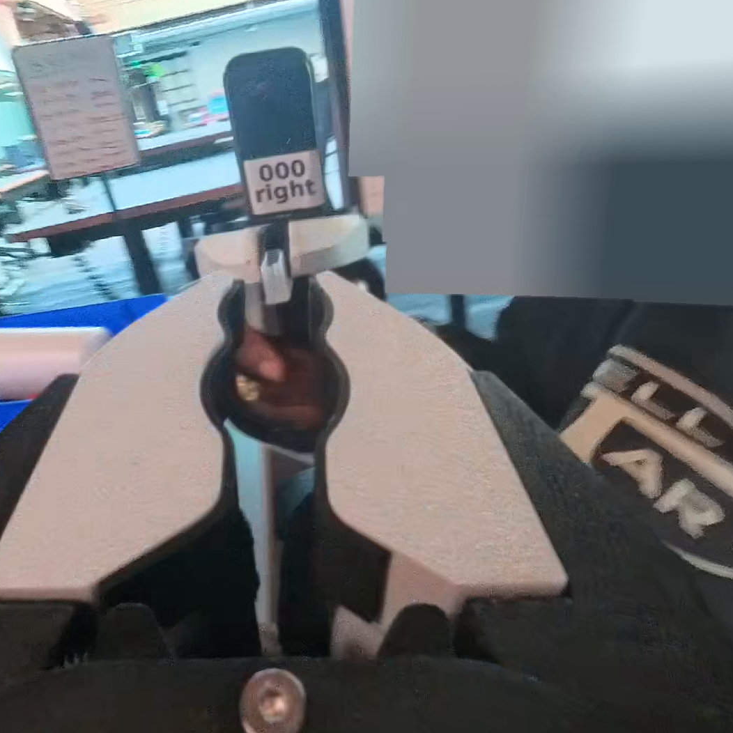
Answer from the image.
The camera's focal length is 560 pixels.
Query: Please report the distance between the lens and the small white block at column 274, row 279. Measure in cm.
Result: Roughly 15.4 cm.
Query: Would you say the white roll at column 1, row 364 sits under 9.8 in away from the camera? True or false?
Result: False
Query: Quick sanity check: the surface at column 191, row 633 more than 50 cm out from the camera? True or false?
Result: False
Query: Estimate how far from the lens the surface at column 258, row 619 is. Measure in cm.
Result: The surface at column 258, row 619 sits about 32.6 cm away.
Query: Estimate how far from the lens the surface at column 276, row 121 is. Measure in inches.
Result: 10.6 in.
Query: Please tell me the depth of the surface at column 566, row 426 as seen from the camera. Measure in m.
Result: Approximately 0.299 m.
